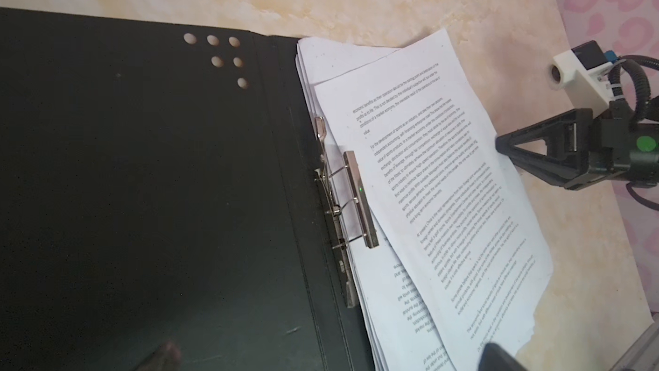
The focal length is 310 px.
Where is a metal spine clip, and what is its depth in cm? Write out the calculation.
Location: (335, 210)
Opposite edges: (325, 214), (368, 204)
Apparent span = √((368 - 325)² + (214 - 204)²) = 44 px
Physical span ≈ 3.2 cm
Depth = focal length · physical span / apparent span = 310 · 3.2 / 44 = 22.5 cm
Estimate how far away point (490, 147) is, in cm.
37.8
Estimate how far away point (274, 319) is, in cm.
19.9
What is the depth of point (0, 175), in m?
0.147
